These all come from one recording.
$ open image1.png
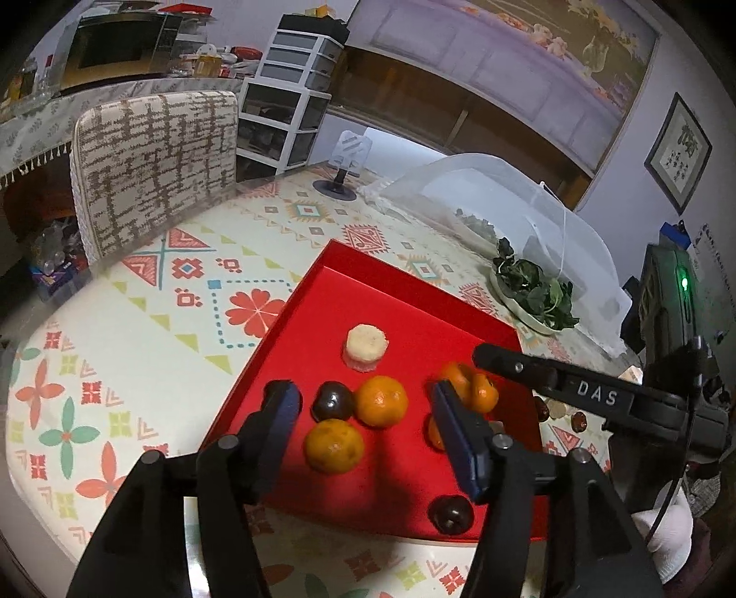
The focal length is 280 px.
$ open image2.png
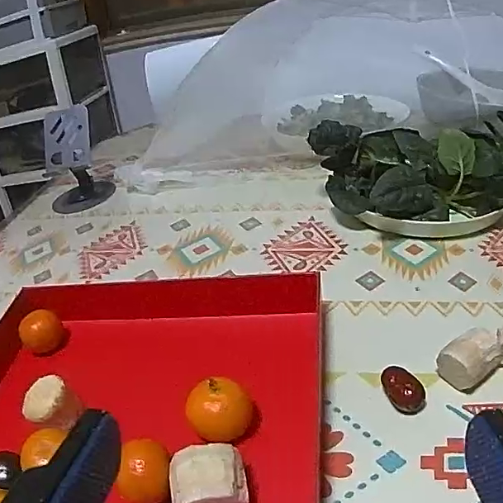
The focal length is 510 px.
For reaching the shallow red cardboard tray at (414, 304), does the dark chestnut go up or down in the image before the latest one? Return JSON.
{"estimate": "up"}
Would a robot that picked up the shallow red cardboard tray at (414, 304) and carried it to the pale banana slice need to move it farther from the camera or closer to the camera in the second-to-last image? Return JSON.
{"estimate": "closer"}
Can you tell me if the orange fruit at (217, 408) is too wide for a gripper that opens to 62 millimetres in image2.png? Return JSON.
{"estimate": false}
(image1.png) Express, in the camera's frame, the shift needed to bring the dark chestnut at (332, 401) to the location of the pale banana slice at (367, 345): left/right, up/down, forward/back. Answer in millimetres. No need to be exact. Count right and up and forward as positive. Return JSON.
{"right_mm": 21, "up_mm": 30, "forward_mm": 43}
